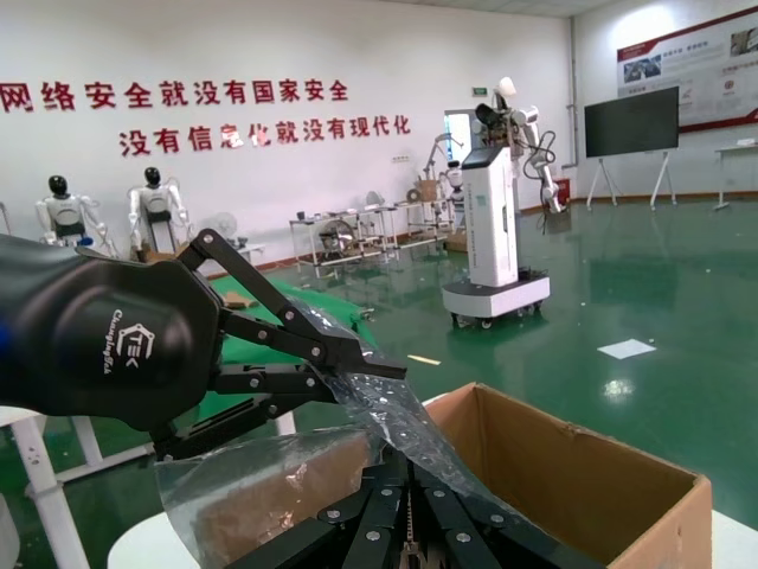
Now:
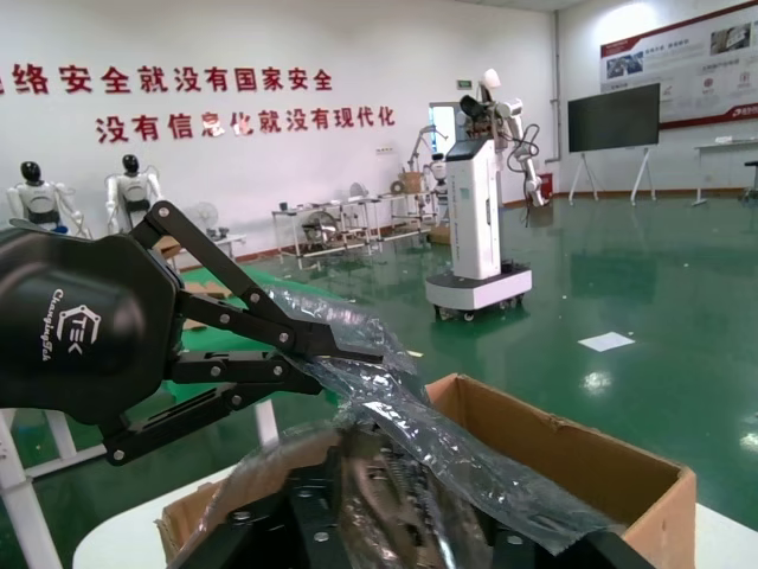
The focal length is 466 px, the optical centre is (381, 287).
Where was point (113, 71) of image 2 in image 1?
[135, 87]
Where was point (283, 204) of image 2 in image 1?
[300, 213]
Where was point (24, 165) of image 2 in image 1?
[51, 179]
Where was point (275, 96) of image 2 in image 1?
[292, 107]
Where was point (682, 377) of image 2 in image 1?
[706, 385]
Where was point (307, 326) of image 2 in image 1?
[337, 341]
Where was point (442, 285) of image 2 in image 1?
[459, 292]
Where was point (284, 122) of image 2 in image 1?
[301, 133]
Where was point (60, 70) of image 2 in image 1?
[86, 87]
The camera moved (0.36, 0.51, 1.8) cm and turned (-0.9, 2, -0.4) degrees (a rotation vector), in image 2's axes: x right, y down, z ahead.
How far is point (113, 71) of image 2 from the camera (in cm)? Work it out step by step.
In image 1: (135, 87)
Lens distortion: small
With the camera's turn undone = (135, 87) rotated by (0.9, -2, 0.4) degrees = (113, 72)
Shift in y = 72 - 71 = 1 px, too small to triangulate
Estimated depth ≈ 510.3 cm
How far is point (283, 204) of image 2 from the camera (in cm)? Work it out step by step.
In image 1: (300, 213)
Lens distortion: small
With the camera's turn undone = (300, 213) rotated by (0.9, -2, 0.4) degrees = (283, 204)
Shift in x = 283 - 283 = 0 px, too small to triangulate
Estimated depth ≈ 599.5 cm
